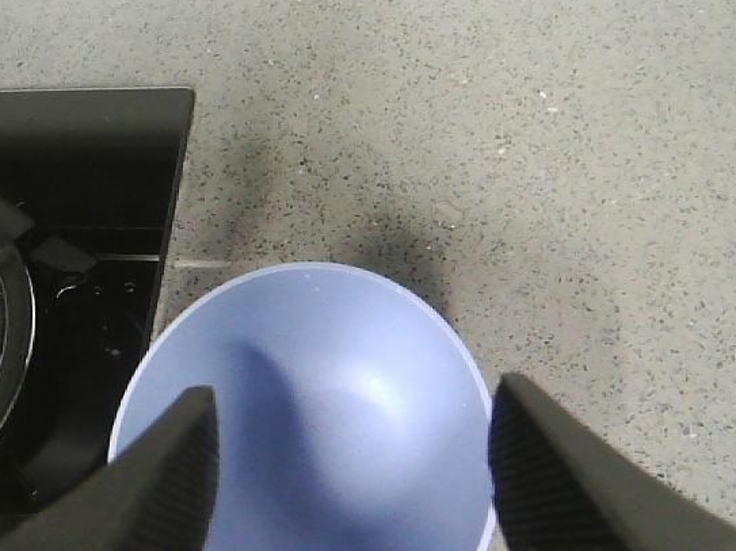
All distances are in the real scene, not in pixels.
**Question:** What distance is there between the point at (523,107) and the point at (559,458)? No need to be exact. Reply in plain English.
**Answer:** It's about 31 centimetres.

**Question:** Depth reading at the point at (614,108)? No need to be exact. Reply in plain English.
**Answer:** The depth is 36 centimetres.

**Question:** Give the depth of the point at (244,152) relative to the camera. No need to be exact. Reply in plain English.
**Answer:** It's about 38 centimetres away.

**Question:** Under 79 centimetres from the camera, the point at (635,136)? (yes/no)
**Answer:** Yes.

**Question:** Quick one: depth of the point at (525,241)? No need to be exact. Reply in plain English.
**Answer:** Maybe 34 centimetres.

**Question:** Find the distance between the point at (523,107) and the camera. No need to be exact. Reply in plain English.
**Answer:** Somewhere near 36 centimetres.

**Question:** Tell me the distance from the viewpoint to the point at (559,458). No need to be exact. Reply in plain English.
**Answer:** I'd say 9 centimetres.

**Question:** dist the point at (52,524) to the point at (244,152)? No need to be exact. Reply in plain English.
**Answer:** Approximately 33 centimetres.

